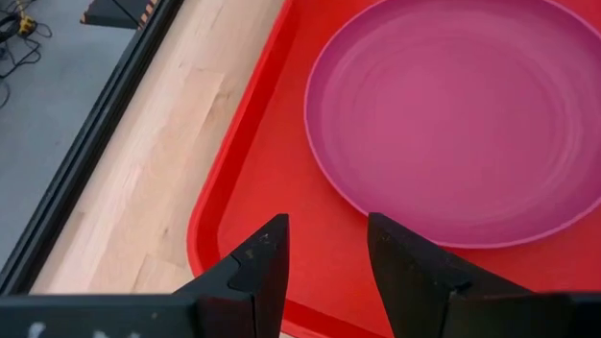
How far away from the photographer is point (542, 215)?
0.785 ft

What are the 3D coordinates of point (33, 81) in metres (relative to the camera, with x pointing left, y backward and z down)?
(1.550, -1.794, -0.509)

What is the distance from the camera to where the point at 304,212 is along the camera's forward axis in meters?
0.284

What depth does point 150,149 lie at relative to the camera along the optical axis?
0.349 metres

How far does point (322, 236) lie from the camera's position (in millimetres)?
273

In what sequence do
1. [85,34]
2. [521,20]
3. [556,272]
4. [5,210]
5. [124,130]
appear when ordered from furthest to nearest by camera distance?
1. [85,34]
2. [5,210]
3. [124,130]
4. [521,20]
5. [556,272]

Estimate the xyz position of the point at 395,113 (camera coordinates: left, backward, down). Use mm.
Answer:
(-88, -290, -52)

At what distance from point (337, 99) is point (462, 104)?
4.48 inches

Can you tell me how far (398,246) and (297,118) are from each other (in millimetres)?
255

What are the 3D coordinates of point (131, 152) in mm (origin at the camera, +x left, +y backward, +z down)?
(193, -353, -19)

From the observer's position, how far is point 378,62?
0.311 metres

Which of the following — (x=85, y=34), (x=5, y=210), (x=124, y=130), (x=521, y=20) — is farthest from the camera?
(x=85, y=34)

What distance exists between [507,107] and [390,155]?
11.1cm

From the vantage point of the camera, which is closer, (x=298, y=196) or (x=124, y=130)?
(x=298, y=196)

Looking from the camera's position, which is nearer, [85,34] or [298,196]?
[298,196]

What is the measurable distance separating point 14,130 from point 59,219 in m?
1.889

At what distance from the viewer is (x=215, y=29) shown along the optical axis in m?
0.393

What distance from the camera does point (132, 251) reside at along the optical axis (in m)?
0.309

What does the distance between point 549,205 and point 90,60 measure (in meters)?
2.149

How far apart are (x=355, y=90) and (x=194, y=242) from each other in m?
0.206

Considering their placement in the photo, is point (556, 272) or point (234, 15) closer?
point (556, 272)

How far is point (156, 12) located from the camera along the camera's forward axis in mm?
405

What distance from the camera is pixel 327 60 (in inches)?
12.05
